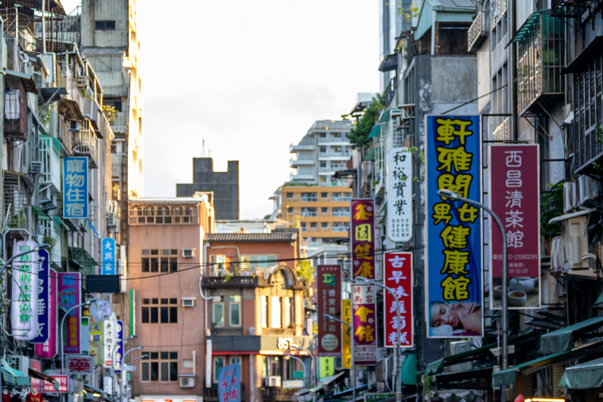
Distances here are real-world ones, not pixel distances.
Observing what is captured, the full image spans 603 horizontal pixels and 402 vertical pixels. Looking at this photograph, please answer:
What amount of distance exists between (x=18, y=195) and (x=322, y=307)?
67.5ft

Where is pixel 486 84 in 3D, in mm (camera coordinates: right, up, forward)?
(5692, 3592, 48674)

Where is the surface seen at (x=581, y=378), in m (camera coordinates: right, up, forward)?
(4.10, -2.62, 23.17)

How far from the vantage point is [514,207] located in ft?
111

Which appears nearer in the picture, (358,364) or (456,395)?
(456,395)

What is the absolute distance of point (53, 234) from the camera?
2829 inches

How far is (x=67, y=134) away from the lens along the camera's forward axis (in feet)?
258

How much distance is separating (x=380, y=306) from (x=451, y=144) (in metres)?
21.6

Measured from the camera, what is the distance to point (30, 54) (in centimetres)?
6725

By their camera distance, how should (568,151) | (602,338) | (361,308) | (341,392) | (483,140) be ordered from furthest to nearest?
1. (341,392)
2. (361,308)
3. (483,140)
4. (568,151)
5. (602,338)

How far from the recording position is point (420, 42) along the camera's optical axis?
65238 millimetres

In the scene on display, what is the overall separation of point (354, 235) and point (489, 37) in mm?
17570

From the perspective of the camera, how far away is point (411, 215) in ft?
186

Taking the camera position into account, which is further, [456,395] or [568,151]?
[456,395]

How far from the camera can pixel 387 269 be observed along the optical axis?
4721cm

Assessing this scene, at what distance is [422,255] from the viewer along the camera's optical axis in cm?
6196

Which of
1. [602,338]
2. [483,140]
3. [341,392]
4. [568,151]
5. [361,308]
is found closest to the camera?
[602,338]

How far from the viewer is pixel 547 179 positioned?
1462 inches

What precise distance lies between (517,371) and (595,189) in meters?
3.85

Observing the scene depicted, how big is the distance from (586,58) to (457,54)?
33474 millimetres

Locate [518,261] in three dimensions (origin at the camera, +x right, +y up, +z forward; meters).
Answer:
(4.59, -1.29, 33.36)

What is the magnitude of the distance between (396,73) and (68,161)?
15.8 m

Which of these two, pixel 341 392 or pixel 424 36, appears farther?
pixel 341 392
